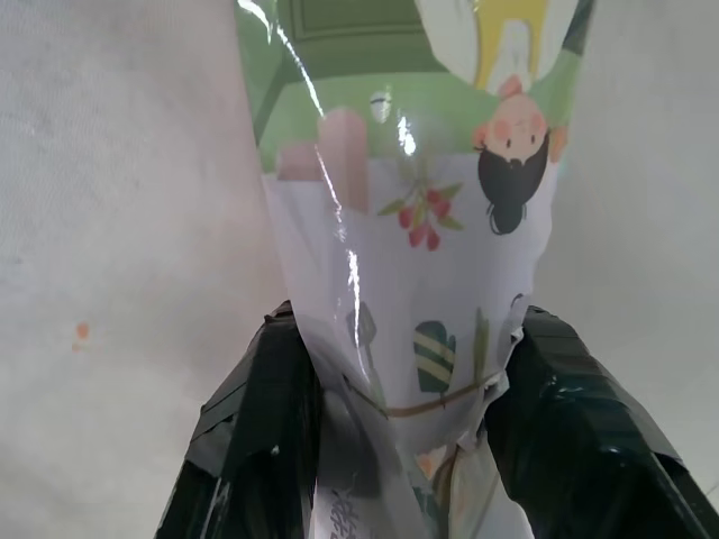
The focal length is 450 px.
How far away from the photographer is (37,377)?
0.111 meters

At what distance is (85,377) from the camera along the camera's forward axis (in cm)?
11.3

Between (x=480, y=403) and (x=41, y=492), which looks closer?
(x=480, y=403)

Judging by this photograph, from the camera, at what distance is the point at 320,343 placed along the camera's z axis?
6.5 cm

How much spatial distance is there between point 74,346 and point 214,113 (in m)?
0.068

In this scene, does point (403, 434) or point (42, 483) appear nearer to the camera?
point (403, 434)

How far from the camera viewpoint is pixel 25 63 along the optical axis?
0.085 meters

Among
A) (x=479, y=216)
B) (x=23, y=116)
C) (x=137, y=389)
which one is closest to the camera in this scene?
(x=479, y=216)

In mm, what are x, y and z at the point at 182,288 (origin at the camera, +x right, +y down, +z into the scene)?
(-42, 4, 107)

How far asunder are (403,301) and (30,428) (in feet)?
0.378

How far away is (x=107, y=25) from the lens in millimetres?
85

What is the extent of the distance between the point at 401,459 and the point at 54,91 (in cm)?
9.6

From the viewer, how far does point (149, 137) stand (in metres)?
0.093

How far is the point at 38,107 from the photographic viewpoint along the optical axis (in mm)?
88

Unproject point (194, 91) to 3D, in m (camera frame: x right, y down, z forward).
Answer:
(-0.033, -0.037, 0.091)

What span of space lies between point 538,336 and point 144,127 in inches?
3.43

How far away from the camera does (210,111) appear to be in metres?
0.093

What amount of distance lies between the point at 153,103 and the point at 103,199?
24 mm

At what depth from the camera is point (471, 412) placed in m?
0.065

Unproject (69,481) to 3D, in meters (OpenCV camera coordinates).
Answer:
(-0.080, 0.059, 0.123)

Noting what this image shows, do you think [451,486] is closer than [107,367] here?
Yes

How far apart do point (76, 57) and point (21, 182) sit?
1.15 inches

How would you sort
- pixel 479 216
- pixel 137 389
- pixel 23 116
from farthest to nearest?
pixel 137 389, pixel 23 116, pixel 479 216
